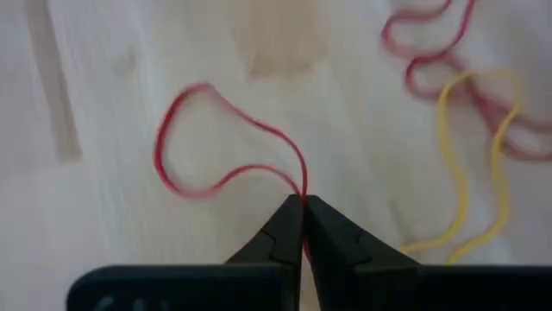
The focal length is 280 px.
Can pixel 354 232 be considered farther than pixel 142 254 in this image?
No

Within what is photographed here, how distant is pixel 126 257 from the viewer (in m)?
0.123

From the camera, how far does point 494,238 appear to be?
0.438ft

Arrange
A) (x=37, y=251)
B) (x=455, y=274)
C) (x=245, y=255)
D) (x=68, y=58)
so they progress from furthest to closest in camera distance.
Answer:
(x=68, y=58) → (x=37, y=251) → (x=245, y=255) → (x=455, y=274)

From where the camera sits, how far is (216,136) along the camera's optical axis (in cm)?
13.7

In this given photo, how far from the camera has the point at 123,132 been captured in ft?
0.444

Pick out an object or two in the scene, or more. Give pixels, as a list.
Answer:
- thin red rubber band [219, 148]

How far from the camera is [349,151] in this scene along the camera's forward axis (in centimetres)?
13.9

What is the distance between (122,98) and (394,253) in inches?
5.47

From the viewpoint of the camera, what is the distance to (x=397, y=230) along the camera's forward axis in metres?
0.132

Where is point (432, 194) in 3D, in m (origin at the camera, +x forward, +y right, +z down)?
(0.137, 0.076, 0.018)

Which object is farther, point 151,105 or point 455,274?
point 151,105

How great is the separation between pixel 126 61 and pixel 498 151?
19.8 cm

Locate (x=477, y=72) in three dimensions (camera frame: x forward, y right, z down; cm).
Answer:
(15.2, 11.0, -4.7)

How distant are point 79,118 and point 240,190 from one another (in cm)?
8.6

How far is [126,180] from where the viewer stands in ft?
0.428

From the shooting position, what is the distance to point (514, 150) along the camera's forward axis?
14.3 centimetres

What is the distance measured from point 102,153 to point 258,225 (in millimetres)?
82
